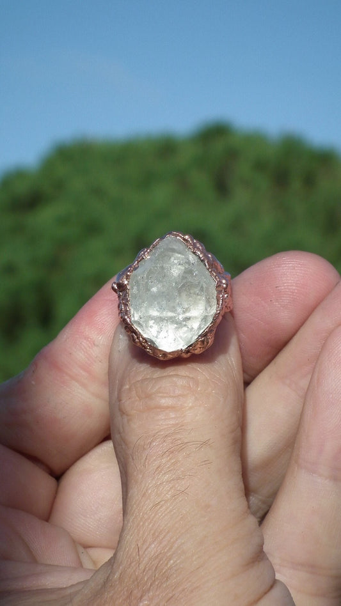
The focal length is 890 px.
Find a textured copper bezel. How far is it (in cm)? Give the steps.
Pixel: (219, 289)
Edge pixels: (127, 332), (222, 266)
Size in pixels = sqrt((222 - 127)**2 + (332 - 266)**2) = 116 px
Physical size ~ 2.0 cm
Distance = focal length * physical size / size in pixels = 890 * 2.0 / 116 = 15.3 cm
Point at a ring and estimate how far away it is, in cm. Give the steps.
Pixel: (173, 296)
Edge pixels: (160, 358), (186, 235)
Size in pixels = sqrt((186 - 160)**2 + (358 - 235)**2) = 126 px
Physical size ~ 2.1 cm
Distance = focal length * physical size / size in pixels = 890 * 2.1 / 126 = 14.8 cm
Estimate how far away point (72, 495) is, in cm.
17.6
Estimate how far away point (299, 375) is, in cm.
16.8
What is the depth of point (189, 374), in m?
0.15
